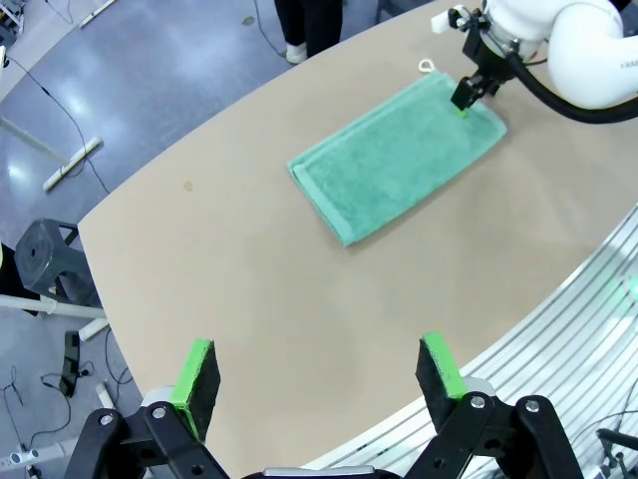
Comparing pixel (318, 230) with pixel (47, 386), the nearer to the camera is pixel (318, 230).
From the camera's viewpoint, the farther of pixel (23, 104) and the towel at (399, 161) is pixel (23, 104).
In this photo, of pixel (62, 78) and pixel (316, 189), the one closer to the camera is pixel (316, 189).
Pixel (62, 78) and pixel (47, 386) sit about 85 inches from each other.
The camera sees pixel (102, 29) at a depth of 83 inches.
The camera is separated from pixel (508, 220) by 21 inches.
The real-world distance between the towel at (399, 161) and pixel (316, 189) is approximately 6 inches.
